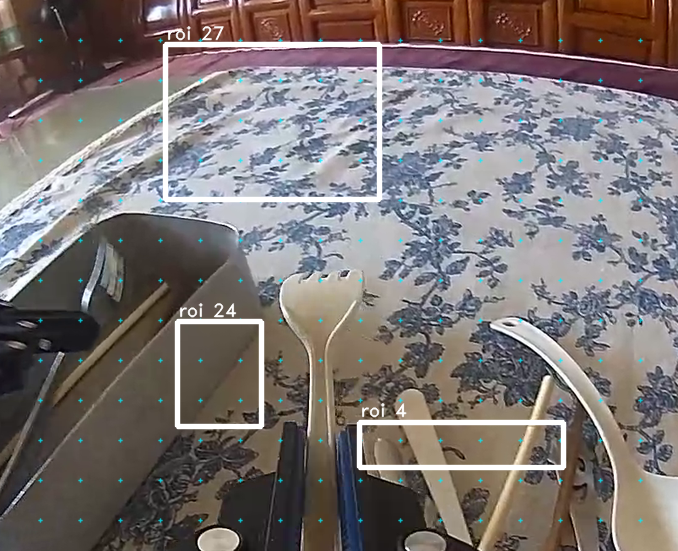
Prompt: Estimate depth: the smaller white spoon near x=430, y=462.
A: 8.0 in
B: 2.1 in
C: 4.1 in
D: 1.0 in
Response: A

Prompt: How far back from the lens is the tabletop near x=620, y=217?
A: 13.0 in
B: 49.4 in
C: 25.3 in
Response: A

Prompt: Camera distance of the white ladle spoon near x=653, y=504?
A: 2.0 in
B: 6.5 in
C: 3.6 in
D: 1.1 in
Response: B

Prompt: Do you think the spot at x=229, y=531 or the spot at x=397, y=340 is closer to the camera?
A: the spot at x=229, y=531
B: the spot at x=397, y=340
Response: A

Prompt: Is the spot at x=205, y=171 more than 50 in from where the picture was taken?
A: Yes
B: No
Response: B

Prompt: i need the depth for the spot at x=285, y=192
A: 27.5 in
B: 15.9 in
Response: B

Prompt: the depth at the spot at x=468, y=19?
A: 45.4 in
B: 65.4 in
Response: A

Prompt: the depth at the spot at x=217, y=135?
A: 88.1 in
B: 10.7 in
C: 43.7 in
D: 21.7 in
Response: D

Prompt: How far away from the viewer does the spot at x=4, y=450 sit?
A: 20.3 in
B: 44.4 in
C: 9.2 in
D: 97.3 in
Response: C

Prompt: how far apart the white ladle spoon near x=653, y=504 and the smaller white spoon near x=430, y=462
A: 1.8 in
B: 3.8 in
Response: B

